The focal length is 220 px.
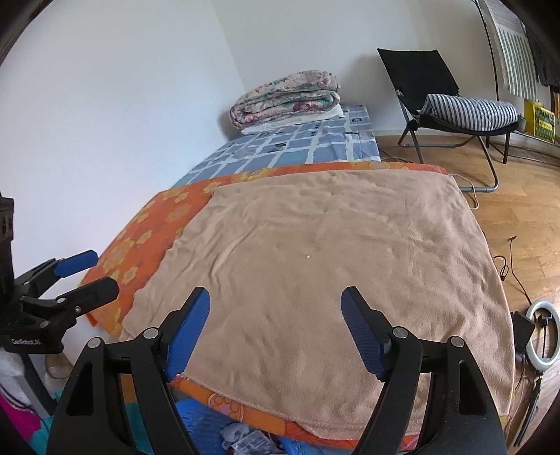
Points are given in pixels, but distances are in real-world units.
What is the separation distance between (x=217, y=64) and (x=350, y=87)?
3.525 feet

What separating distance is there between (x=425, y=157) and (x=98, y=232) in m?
1.817

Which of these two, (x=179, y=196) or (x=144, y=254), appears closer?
(x=144, y=254)

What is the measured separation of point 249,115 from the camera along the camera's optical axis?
4.127ft

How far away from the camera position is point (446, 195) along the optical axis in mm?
352

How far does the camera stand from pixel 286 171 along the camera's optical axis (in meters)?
0.636

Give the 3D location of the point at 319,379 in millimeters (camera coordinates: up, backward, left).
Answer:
(-164, -197, -49)

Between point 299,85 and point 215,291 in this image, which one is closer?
point 215,291

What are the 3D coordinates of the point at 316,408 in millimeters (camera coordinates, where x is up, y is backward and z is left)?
(-190, -174, -44)

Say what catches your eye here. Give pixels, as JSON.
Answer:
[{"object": "ring light", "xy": [540, 336]}]

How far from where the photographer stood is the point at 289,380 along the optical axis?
205 millimetres

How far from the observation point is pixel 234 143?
50.84 inches

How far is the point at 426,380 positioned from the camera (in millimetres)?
150

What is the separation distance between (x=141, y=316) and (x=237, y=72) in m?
1.979

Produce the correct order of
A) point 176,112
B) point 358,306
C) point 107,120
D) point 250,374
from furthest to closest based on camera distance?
point 176,112 > point 107,120 > point 250,374 > point 358,306

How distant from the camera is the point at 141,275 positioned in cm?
45.9

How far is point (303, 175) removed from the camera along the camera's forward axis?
540 millimetres

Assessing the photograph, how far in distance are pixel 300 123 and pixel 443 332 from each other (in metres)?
1.308
